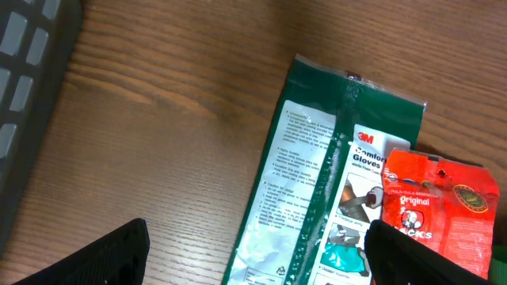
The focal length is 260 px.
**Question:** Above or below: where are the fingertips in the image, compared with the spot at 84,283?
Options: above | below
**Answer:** above

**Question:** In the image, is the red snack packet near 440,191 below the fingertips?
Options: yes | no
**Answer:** no

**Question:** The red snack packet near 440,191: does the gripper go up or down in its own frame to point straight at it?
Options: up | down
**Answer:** down

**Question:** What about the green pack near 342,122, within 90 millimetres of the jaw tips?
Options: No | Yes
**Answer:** No

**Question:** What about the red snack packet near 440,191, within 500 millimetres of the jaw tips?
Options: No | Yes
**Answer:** Yes

